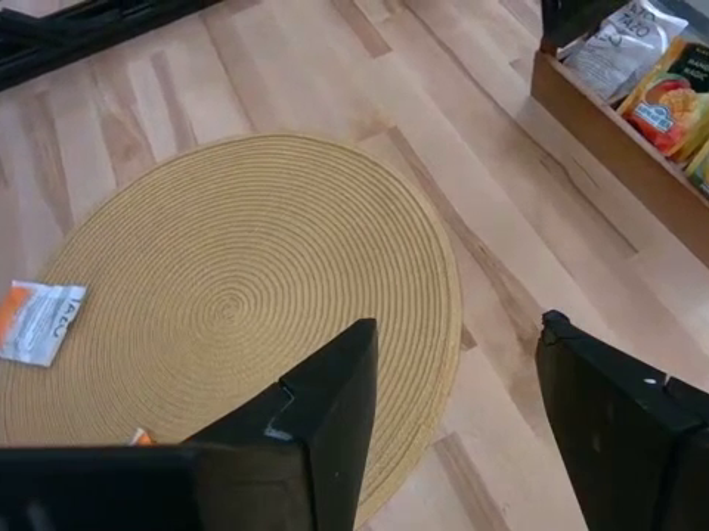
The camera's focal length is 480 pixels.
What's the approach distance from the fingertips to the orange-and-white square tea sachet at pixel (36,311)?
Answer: Something like 0.252 m.
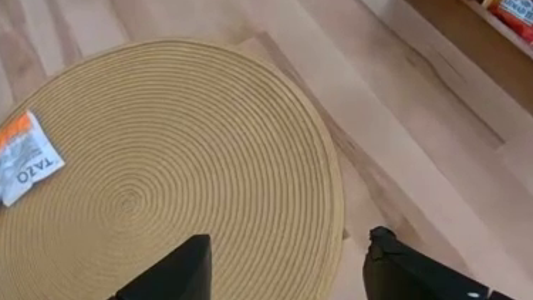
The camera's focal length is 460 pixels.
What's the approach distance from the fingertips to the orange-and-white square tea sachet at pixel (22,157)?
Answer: Something like 0.321 m.
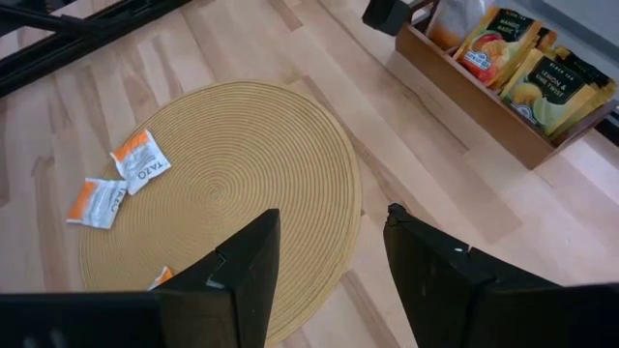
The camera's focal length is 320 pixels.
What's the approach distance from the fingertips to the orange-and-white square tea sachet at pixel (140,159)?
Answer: Something like 0.317 m.
